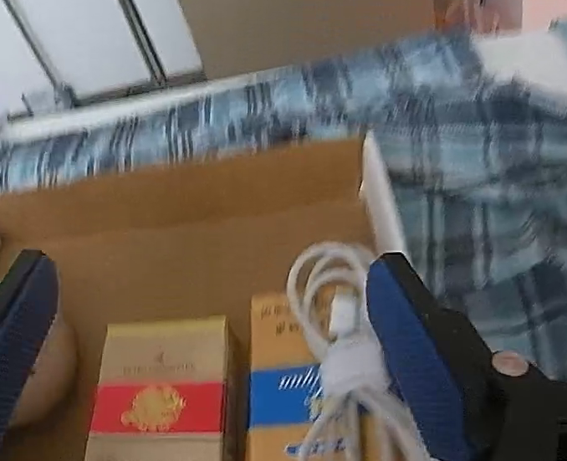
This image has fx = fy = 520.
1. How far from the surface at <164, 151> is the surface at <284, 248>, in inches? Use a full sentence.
A string stretched from the surface at <284, 248> to the surface at <164, 151> would measure 4.5 in.
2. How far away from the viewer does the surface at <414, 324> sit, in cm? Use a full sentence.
The camera is separated from the surface at <414, 324> by 9.5 cm.
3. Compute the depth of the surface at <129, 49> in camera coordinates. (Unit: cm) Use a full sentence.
The surface at <129, 49> appears at a camera distance of 156.7 cm.
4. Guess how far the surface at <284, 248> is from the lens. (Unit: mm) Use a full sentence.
The depth of the surface at <284, 248> is 258 mm.
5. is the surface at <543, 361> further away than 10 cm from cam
Yes
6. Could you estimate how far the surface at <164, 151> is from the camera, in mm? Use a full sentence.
The camera is separated from the surface at <164, 151> by 319 mm.
